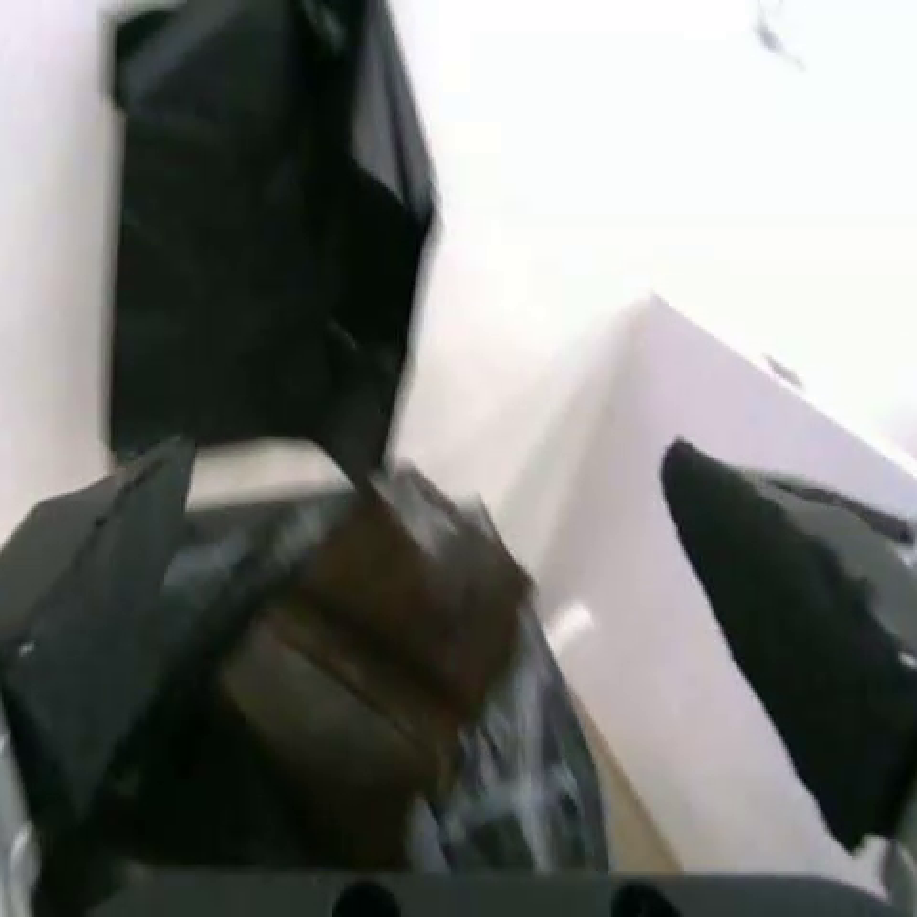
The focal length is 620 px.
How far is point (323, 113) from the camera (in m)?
0.511
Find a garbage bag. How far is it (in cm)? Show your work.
Pixel: (277, 182)
Edges: (119, 236), (425, 240)
Apparent size = √((425 - 119)² + (240 - 236)²) = 306 px
Real size ≈ 24.2 cm
Depth = focal length × real size / apparent size = 620 × 24.2 / 306 = 49.0 cm
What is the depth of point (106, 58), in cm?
45.3
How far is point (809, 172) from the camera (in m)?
0.826
